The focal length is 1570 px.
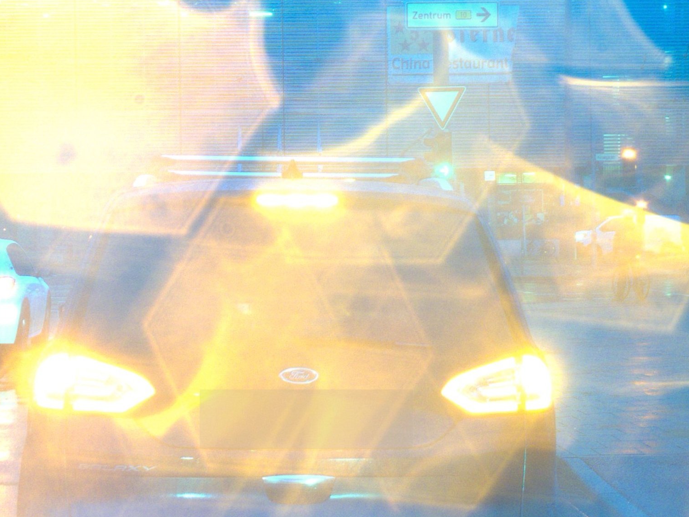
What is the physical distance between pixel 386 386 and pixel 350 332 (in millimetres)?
195

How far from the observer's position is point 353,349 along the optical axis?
473cm

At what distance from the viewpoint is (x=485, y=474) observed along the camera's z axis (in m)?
4.73

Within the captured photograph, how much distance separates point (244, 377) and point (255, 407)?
10cm

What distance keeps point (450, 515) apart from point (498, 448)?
256 mm

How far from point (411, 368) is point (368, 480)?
0.36 metres

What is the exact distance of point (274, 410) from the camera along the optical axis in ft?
15.3

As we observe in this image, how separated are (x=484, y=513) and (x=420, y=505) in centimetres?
23

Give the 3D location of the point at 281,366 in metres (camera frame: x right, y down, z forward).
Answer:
(-0.19, 0.32, 4.73)

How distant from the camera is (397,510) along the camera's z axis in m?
4.68

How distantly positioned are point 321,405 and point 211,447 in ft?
1.22

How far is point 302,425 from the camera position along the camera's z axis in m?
4.72

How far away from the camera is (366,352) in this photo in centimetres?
475

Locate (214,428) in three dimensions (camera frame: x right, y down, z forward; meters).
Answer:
(-0.39, 0.51, 4.68)

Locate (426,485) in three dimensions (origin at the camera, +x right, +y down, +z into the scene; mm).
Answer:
(245, 674, 4681)

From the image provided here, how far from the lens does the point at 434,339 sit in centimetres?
471

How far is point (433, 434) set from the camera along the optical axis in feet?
15.4

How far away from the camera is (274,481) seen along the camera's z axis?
4.70 m
